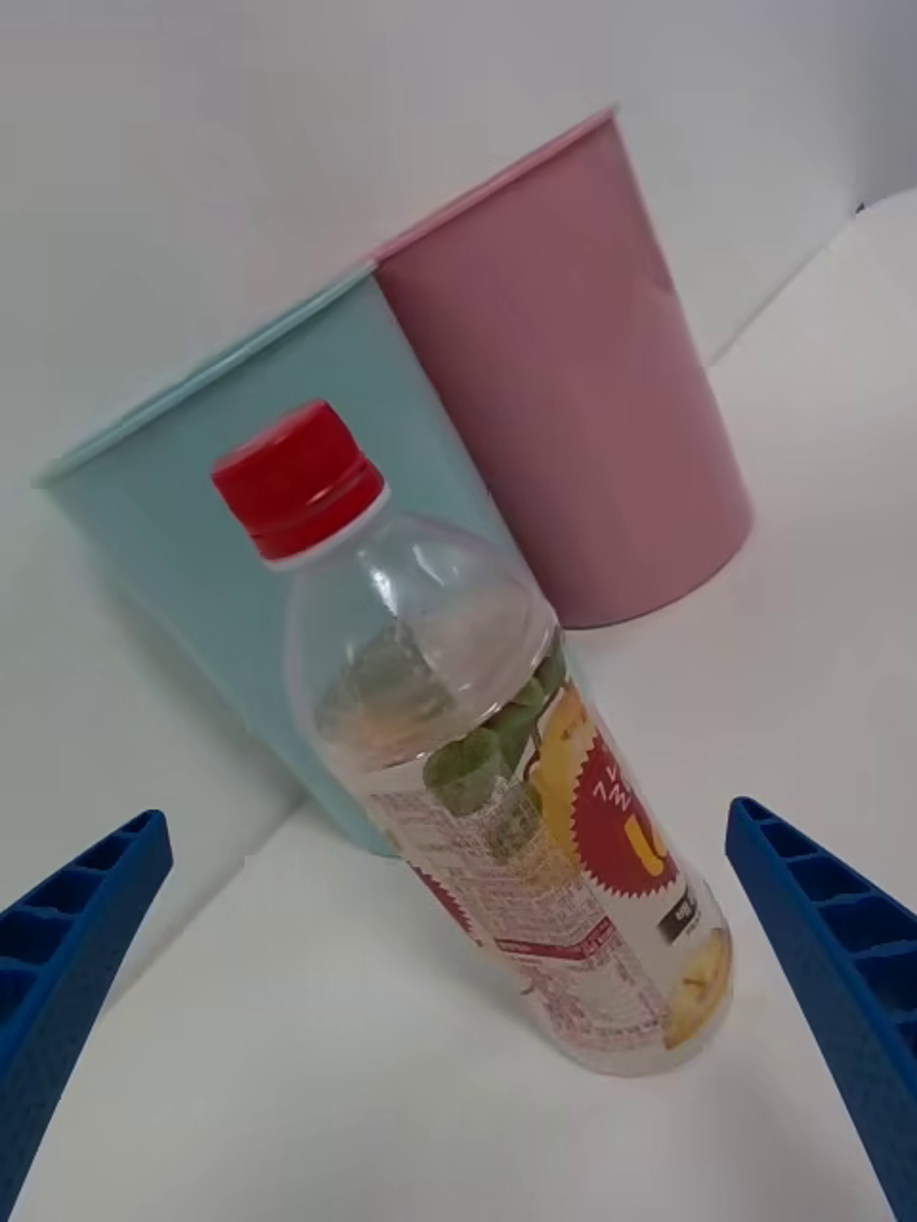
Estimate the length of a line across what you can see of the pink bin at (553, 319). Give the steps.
Real size ≈ 21.6 cm
Opposite edges: (489, 184), (690, 587)
Size in the image = sqrt((690 - 489)^2 + (587 - 184)^2) = 450 px
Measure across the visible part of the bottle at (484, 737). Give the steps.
Real size ≈ 5.9 cm
Opposite edges: (369, 815), (574, 678)
Size in the image = sqrt((574 - 369)^2 + (815 - 678)^2) = 247 px
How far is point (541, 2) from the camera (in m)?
0.506
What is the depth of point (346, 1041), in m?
0.281
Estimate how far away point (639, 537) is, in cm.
38.0
